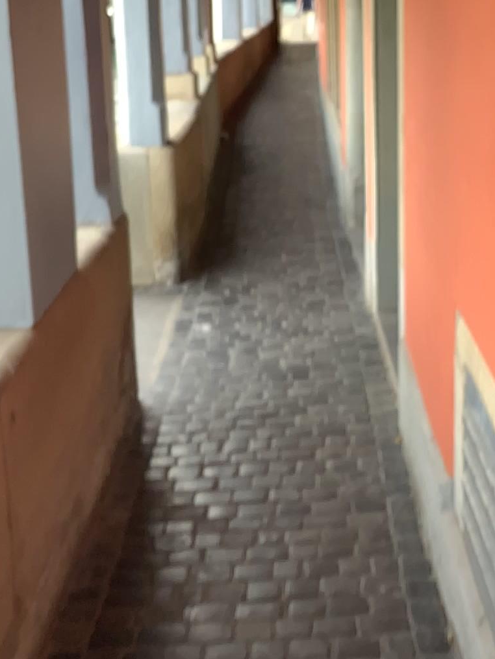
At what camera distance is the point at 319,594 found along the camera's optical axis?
272cm

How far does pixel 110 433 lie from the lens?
344 cm

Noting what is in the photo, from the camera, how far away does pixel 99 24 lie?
11.2 ft

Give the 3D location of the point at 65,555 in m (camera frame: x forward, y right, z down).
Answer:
(2.82, -0.47, 0.58)

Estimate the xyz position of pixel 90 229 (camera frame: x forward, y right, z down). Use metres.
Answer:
(3.45, -0.51, -0.33)

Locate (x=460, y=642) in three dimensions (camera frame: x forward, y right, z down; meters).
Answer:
(2.36, 0.48, 0.70)

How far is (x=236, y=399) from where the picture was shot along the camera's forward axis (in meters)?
4.04

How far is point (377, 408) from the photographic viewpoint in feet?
12.7

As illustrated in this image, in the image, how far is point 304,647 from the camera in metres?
2.50

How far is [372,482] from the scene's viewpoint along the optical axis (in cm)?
330

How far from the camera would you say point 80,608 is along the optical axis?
2.74 meters

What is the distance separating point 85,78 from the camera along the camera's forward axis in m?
3.37
